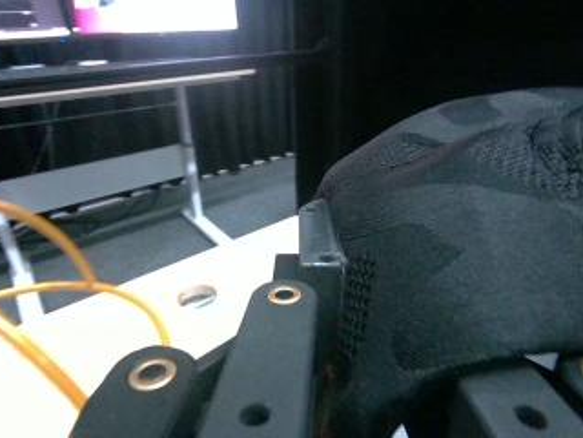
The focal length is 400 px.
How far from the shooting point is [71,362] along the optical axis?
395 mm

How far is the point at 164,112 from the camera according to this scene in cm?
198.7

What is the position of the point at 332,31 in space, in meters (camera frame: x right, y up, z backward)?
(0.138, 0.629, -1.321)

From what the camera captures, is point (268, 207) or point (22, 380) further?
point (268, 207)

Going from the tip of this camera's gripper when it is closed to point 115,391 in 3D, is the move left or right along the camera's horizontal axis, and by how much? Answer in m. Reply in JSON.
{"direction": "left", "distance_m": 0.038}

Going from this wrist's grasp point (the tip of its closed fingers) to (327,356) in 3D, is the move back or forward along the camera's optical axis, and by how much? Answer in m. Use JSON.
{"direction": "back", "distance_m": 0.032}

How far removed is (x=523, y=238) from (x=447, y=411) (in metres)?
0.03

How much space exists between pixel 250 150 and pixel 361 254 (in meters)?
2.51

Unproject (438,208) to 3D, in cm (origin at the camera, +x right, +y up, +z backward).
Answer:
(2.6, 0.2, -7.0)

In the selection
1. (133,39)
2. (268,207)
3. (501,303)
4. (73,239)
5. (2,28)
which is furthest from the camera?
(268,207)

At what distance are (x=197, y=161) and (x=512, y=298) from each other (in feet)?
7.84

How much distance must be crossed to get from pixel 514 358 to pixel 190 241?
5.925ft

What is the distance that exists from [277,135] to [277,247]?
2104 millimetres

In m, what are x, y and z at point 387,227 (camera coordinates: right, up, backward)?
(0.018, -0.002, -0.076)

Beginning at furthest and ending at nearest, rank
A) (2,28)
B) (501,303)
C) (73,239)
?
(73,239) > (2,28) > (501,303)

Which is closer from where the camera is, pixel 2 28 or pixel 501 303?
pixel 501 303

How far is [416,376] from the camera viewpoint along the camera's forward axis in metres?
0.06

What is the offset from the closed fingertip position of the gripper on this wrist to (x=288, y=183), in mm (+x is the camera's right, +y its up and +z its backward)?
(-28, 222, -2286)

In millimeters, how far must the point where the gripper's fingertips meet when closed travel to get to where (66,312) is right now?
454

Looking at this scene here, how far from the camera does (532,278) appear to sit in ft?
0.20

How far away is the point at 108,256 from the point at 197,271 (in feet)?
4.40

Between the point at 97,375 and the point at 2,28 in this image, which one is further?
the point at 2,28

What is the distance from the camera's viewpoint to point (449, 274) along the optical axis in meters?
0.06

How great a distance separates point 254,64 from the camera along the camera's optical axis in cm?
128.6

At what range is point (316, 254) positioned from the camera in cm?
8.3

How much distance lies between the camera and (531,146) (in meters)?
0.07

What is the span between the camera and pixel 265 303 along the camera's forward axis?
0.238 ft
